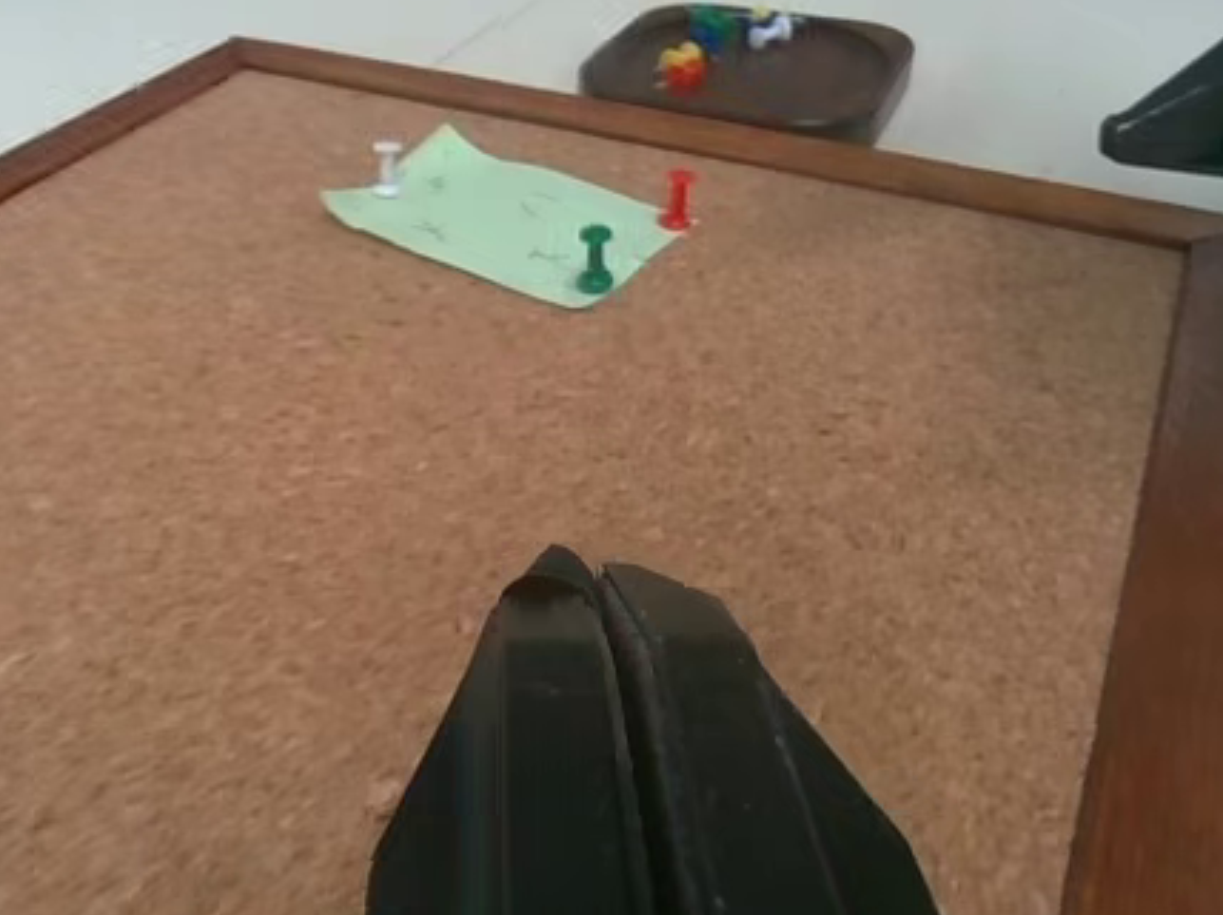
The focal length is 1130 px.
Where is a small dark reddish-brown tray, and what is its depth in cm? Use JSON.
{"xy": [748, 69], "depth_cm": 32.8}
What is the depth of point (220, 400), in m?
0.207
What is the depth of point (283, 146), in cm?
29.4
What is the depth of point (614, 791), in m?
0.067
